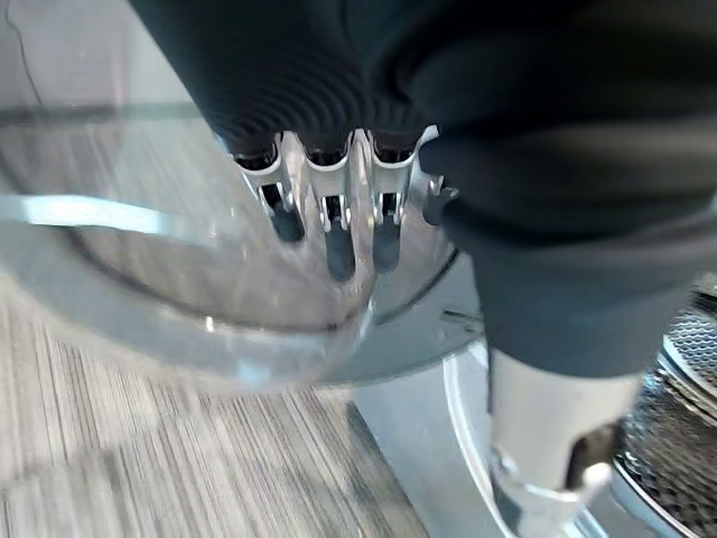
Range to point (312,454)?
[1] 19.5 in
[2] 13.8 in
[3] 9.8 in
1

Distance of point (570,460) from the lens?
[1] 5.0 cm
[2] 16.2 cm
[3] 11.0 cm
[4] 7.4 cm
4

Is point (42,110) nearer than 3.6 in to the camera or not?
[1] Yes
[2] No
2

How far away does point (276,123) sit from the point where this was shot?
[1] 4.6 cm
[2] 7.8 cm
2

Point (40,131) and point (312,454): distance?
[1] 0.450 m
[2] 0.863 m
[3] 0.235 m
1

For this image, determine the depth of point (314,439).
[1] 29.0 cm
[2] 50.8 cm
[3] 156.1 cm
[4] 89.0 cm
2

